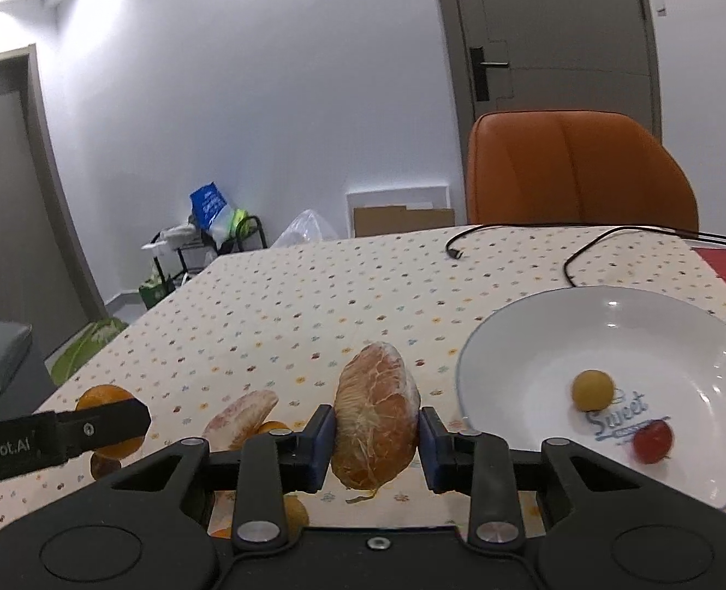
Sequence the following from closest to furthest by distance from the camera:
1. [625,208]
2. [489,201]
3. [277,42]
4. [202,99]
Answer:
[489,201] → [625,208] → [277,42] → [202,99]

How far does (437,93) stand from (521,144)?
105.9 cm

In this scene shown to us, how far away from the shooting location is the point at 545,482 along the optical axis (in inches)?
3.00

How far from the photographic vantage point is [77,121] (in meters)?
1.961

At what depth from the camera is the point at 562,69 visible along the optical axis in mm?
1283

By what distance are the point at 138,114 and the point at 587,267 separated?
229.0 centimetres

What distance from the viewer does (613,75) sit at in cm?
122.0

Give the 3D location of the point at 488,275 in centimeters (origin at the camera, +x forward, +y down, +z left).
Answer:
(40.4, -2.1, -12.8)

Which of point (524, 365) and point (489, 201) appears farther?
point (489, 201)

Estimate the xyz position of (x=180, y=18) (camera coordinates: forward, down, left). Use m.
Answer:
(1.542, -1.389, 0.918)

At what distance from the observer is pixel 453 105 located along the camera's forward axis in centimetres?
149.3

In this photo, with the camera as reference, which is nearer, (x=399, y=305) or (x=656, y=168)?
(x=399, y=305)

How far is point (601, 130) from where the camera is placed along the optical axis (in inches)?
23.73

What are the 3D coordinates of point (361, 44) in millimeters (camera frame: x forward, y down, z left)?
(1459, -1038, 18)

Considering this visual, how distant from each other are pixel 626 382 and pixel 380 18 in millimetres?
1666

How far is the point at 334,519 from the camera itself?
188 millimetres

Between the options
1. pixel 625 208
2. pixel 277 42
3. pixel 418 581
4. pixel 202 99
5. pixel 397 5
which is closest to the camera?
pixel 418 581

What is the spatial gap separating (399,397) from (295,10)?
72.93 inches

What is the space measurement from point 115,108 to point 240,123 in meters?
0.902

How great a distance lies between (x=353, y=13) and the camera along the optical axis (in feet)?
4.591

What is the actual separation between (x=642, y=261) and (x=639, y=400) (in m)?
0.244

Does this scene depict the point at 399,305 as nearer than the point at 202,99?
Yes

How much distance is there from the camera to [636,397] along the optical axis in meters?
0.210
